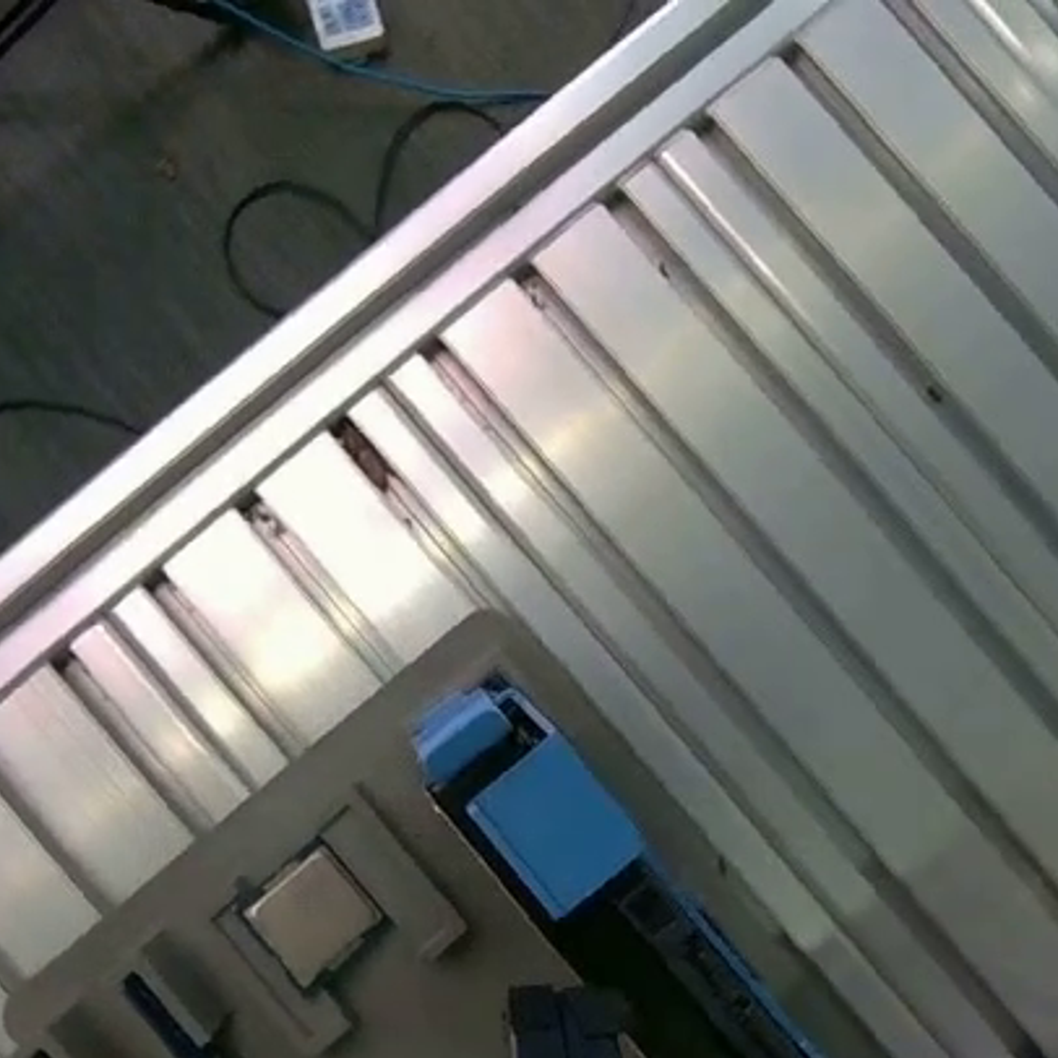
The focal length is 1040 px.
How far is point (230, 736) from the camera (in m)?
0.340
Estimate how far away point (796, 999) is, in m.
0.335
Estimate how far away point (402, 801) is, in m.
0.329
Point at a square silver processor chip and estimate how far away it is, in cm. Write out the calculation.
Location: (311, 913)
Edge pixels: (272, 950), (354, 881)
Apparent size = √((354 - 272)² + (950 - 881)²) = 107 px
Actual size ≈ 3.2 cm
Depth = focal length · actual size / apparent size = 1040 · 3.2 / 107 = 31.1 cm
